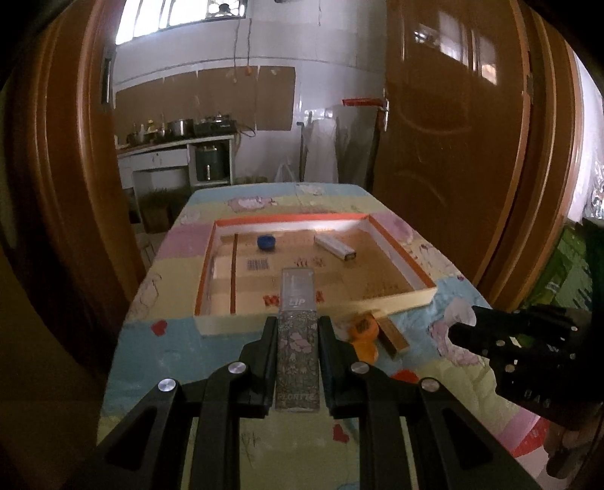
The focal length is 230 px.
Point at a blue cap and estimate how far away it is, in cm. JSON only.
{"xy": [266, 241], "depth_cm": 36.6}
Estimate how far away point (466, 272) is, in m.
0.59
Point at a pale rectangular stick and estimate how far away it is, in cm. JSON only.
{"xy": [334, 245], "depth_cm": 36.7}
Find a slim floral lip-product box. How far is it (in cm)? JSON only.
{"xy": [296, 339], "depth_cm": 10.7}
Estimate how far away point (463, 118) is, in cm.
48.7
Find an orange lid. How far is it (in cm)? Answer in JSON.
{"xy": [364, 332], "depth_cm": 22.8}
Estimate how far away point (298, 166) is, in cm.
210.3
